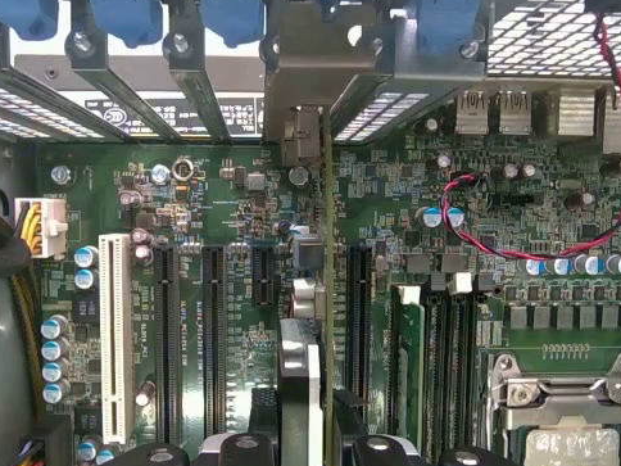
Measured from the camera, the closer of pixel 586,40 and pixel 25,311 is pixel 586,40.
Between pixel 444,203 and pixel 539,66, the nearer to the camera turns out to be pixel 539,66.
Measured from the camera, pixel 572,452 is 0.227 meters away.
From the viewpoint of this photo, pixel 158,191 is 0.211 meters away.
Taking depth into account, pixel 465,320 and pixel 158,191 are 0.143 meters apart.
